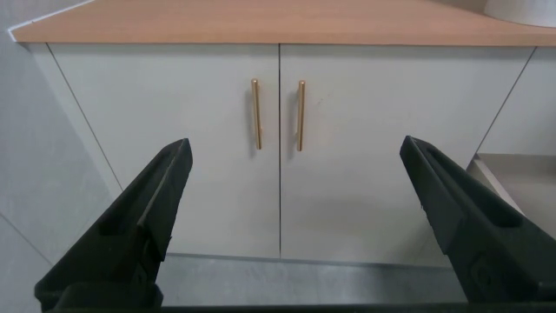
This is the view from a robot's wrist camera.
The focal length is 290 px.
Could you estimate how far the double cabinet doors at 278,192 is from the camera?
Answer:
27.6 inches
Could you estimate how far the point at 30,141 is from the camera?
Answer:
19.6 inches
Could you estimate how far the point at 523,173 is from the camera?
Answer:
27.3 inches
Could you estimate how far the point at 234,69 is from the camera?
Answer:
19.5 inches
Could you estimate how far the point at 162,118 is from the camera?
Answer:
22.4 inches
